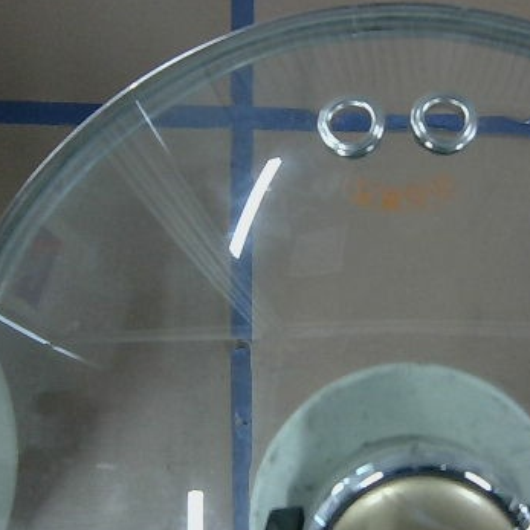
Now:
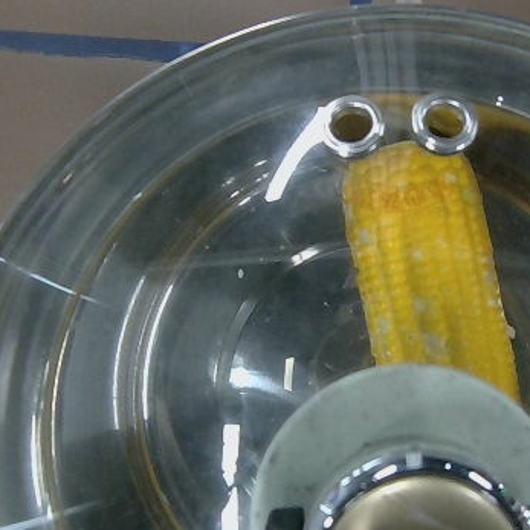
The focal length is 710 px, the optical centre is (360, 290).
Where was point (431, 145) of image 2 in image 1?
moved
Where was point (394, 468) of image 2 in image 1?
moved
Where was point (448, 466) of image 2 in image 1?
moved
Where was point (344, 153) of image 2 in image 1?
moved
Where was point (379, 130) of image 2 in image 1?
moved
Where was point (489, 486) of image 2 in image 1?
moved
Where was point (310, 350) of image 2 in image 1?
out of view
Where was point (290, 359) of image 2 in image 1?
out of view
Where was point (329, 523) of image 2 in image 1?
moved
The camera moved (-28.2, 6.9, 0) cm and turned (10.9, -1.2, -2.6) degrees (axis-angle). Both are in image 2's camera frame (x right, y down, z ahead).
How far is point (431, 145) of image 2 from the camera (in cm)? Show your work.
Match in image 1: it moved, so can't triangulate
Depth ~ 21.3 cm
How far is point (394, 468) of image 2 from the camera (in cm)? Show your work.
Match in image 1: it moved, so can't triangulate
Depth ~ 13.2 cm
